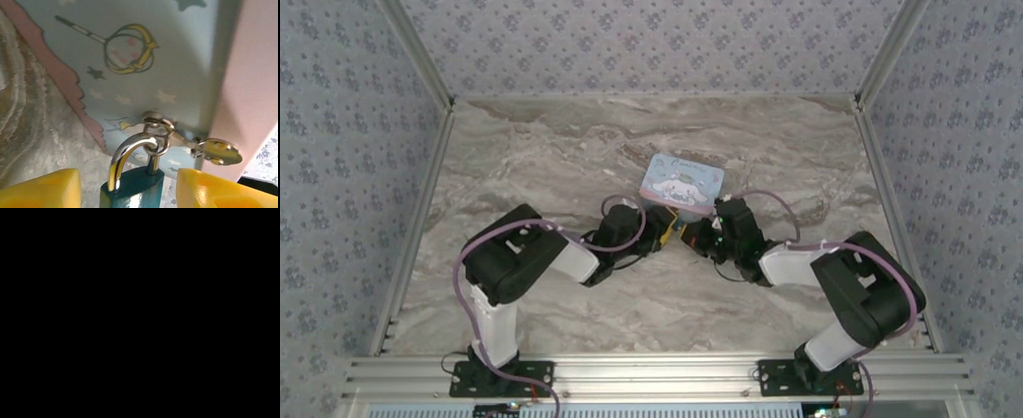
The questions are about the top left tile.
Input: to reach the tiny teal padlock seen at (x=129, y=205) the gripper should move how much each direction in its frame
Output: 0.0 centimeters right, then 0.2 centimeters down, then 0.8 centimeters back
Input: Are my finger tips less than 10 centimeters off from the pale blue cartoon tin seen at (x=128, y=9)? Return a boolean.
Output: true
